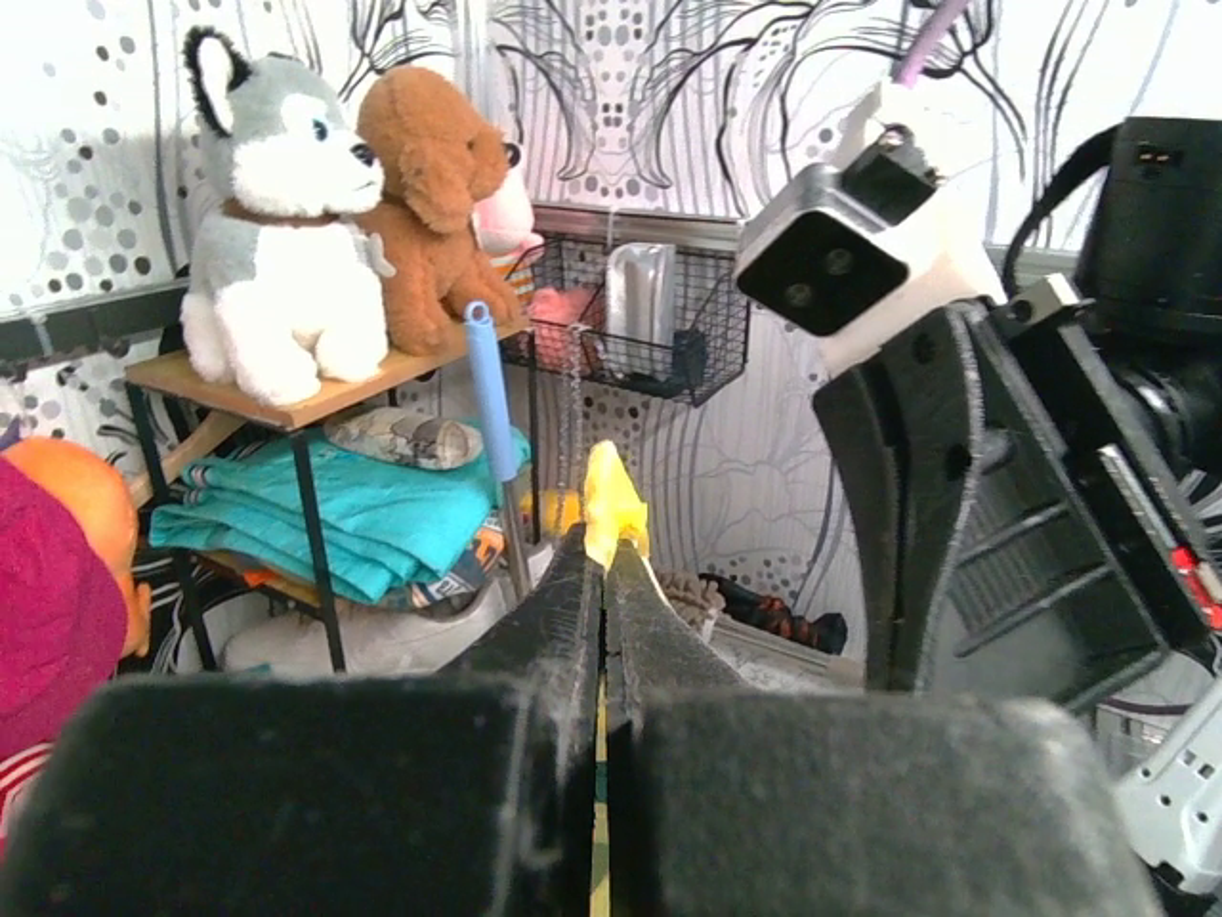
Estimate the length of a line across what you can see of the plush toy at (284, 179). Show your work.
Real size ≈ 23.1 cm
Edges: (284, 58), (284, 404)
Size in the image = 404 − 58 = 346 px
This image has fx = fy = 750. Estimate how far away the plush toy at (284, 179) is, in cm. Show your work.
Depth = focal length × real size ÷ size in the image = 750 × 23.1 ÷ 346 = 50.1 cm
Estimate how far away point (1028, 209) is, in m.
0.642
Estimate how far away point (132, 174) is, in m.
0.596
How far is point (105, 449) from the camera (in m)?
0.615
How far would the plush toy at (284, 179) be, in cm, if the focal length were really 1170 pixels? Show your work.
Depth = focal length × real size ÷ size in the image = 1170 × 23.1 ÷ 346 = 78.1 cm
